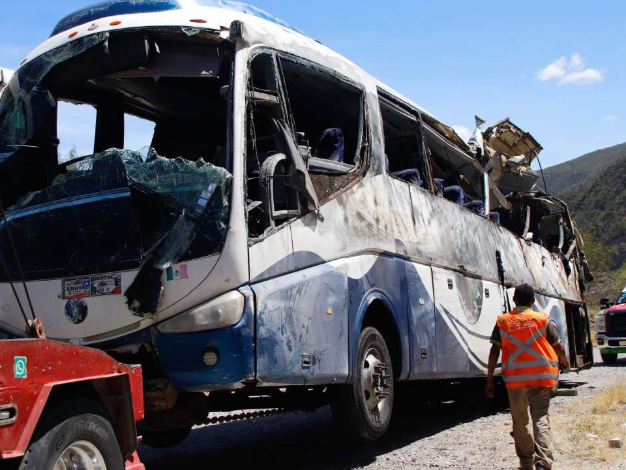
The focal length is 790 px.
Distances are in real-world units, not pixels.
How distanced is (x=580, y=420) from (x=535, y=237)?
5.50 metres

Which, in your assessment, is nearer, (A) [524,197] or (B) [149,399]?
(B) [149,399]

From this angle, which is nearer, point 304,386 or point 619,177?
point 304,386

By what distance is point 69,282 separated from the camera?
5.72 m

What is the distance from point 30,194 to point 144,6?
1709mm

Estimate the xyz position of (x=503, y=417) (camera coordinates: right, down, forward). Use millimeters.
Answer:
(2599, 2483, 10771)

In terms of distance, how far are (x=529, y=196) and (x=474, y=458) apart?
730 centimetres

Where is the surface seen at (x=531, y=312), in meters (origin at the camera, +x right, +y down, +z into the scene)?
(1.92, 0.68, 6.97)

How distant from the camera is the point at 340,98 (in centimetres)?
782

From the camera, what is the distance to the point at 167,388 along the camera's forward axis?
5.46m

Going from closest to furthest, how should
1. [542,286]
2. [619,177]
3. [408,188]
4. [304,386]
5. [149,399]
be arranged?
[149,399], [304,386], [408,188], [542,286], [619,177]

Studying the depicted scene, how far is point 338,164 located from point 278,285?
5.56ft

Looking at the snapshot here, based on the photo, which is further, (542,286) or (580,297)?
(580,297)

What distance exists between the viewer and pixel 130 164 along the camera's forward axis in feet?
18.8

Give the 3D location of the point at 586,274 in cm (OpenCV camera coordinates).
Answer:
(569, 82, 1643)

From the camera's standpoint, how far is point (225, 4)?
6.45m

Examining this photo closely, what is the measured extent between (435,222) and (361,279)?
2336 mm

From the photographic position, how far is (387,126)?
8.76 m

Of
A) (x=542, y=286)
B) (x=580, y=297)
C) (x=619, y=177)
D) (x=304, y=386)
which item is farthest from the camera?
(x=619, y=177)

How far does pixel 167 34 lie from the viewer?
19.7ft

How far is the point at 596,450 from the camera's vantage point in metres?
7.59

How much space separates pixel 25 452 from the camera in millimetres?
3793

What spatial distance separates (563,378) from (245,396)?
11.2m
